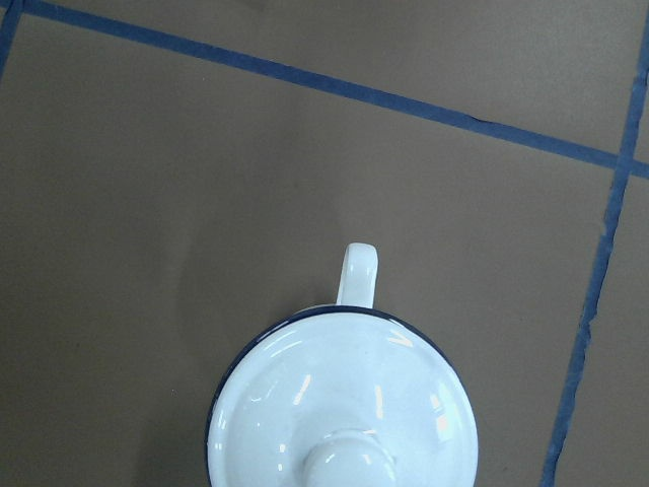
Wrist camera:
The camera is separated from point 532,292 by 30 cm.
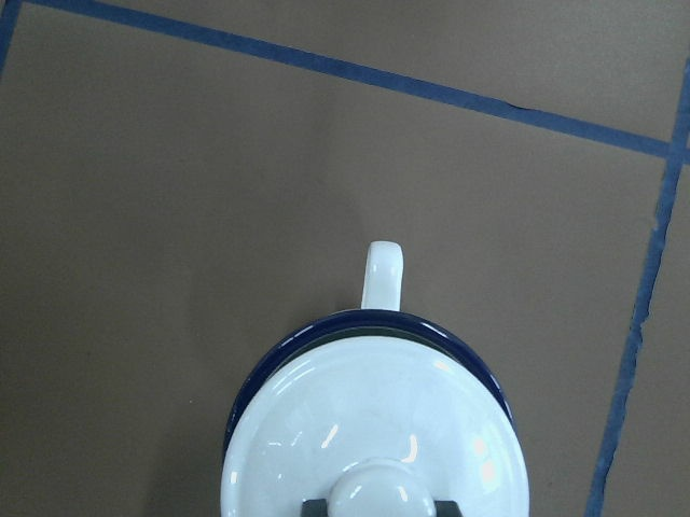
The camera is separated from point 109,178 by 29 cm.
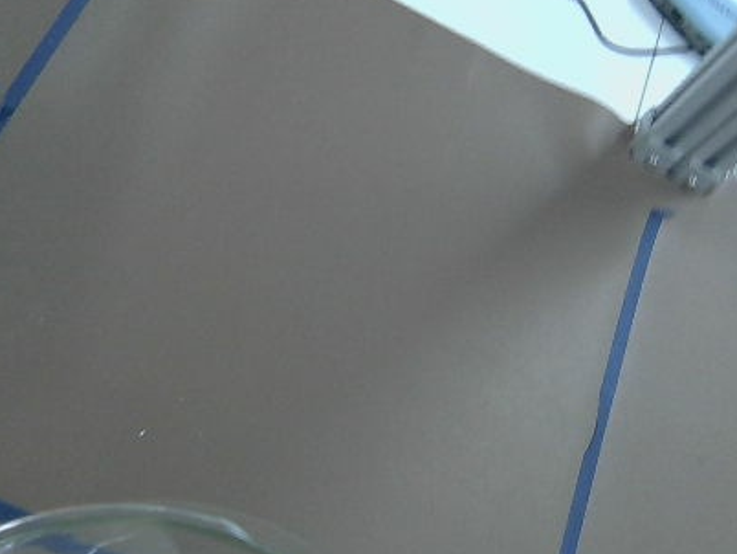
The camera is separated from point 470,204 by 56 cm.
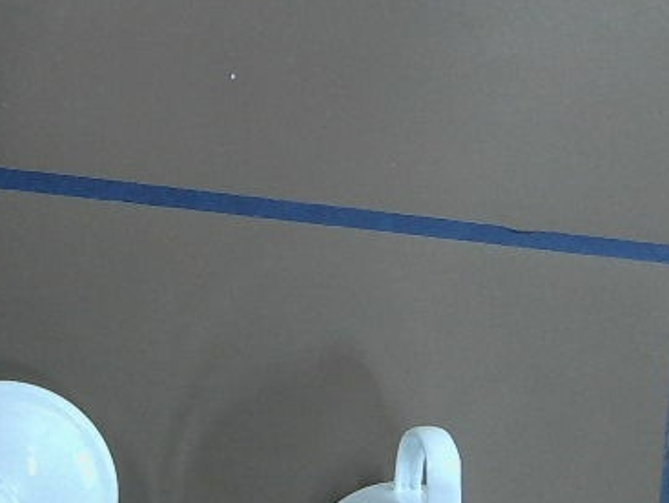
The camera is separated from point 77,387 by 39 cm.
